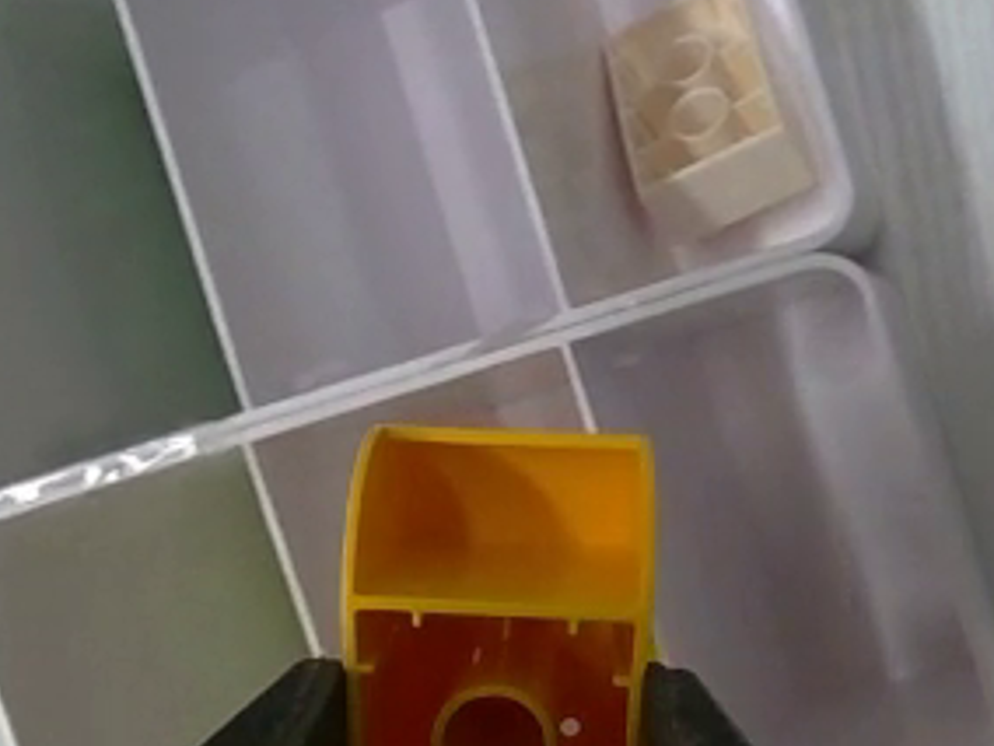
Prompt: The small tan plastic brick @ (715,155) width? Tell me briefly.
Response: 3.1 centimetres or so.

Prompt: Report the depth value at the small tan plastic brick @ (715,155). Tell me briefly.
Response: Somewhere near 27.5 centimetres.

